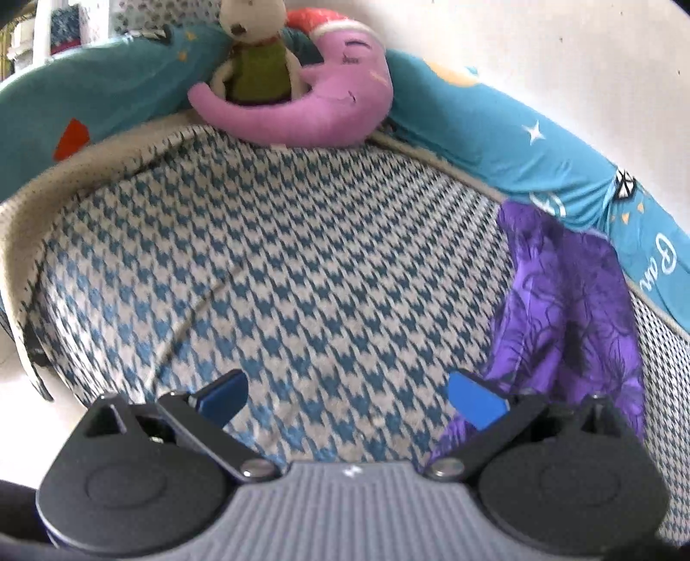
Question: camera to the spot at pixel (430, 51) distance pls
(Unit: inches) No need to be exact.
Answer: 20 inches

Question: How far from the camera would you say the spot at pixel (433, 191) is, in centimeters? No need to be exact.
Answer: 44 centimeters

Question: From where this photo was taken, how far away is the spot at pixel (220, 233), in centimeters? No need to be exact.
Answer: 27 centimeters

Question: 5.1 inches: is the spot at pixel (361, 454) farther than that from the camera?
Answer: Yes

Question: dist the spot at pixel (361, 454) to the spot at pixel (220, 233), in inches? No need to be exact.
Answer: 9 inches

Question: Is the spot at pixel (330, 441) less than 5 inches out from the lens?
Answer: No

